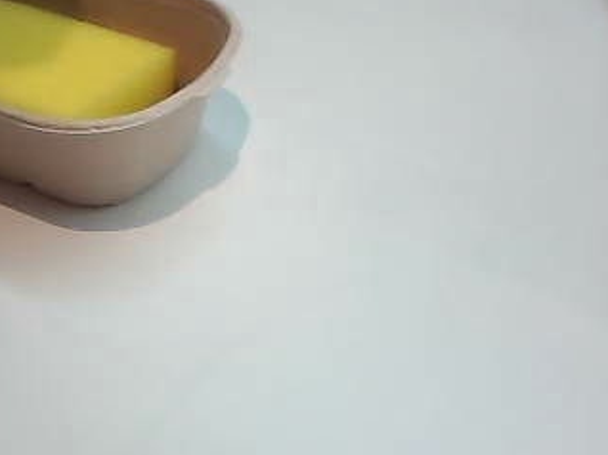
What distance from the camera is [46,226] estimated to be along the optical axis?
12.41 inches

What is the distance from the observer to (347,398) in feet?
0.873

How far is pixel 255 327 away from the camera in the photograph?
0.932 ft

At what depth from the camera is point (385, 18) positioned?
1.481 ft

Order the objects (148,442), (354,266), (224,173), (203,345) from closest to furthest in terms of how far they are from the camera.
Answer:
(148,442) < (203,345) < (354,266) < (224,173)

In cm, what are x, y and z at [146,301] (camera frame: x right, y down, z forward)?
(-5.3, 2.5, 29.0)

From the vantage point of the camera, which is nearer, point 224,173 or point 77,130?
point 77,130

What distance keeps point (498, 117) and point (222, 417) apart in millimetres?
196

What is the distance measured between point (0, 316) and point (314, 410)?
0.351ft

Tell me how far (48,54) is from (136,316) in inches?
5.08

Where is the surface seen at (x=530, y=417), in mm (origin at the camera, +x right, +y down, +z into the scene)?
(64, 54, 266)

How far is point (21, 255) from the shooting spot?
303mm

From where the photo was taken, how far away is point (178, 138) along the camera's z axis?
0.313m

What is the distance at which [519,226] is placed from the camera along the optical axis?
1.084 feet

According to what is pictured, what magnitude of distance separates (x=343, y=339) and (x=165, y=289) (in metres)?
0.062

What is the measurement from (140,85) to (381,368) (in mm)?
152

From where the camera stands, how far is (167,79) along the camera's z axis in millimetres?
360

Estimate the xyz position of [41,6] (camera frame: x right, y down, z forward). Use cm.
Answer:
(-12.0, -10.1, 38.3)

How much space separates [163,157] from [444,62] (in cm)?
16.6

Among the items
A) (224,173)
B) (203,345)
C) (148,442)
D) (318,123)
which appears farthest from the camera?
(318,123)

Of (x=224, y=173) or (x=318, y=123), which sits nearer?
(x=224, y=173)

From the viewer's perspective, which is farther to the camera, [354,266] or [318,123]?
[318,123]

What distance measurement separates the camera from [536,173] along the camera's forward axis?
35.6 cm
